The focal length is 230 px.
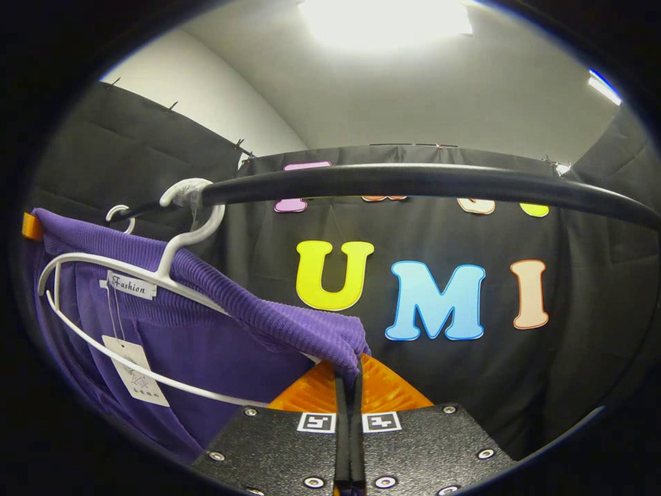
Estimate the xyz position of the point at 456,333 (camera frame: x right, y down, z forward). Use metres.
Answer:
(0.389, 0.303, 0.563)

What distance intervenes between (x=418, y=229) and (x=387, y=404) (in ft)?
2.533

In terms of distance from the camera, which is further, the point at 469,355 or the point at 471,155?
the point at 471,155

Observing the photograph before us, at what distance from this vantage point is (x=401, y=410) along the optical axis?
0.064 metres

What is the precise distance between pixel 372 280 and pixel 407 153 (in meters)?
0.737

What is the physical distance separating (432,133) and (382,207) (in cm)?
222.0

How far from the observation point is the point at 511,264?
0.584 metres

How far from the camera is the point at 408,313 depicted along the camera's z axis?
64.0 centimetres

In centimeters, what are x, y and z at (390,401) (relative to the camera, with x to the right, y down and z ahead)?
(2.5, 7.7, 7.2)

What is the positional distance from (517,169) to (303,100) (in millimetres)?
2319

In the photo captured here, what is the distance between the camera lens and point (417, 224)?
77.7cm

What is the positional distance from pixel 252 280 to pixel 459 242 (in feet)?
2.795

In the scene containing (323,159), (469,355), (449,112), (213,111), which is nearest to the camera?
(469,355)

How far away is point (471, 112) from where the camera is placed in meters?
1.650

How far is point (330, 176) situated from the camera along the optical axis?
0.323 ft

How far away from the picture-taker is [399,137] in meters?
2.435

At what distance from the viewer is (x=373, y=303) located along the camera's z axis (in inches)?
27.44

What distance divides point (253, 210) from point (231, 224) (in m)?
0.143

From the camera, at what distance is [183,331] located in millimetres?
139

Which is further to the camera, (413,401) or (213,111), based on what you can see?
(213,111)

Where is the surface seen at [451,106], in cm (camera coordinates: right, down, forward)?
(127.8, -180.2, 167.9)

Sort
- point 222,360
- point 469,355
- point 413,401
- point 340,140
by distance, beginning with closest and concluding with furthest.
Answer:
1. point 413,401
2. point 222,360
3. point 469,355
4. point 340,140
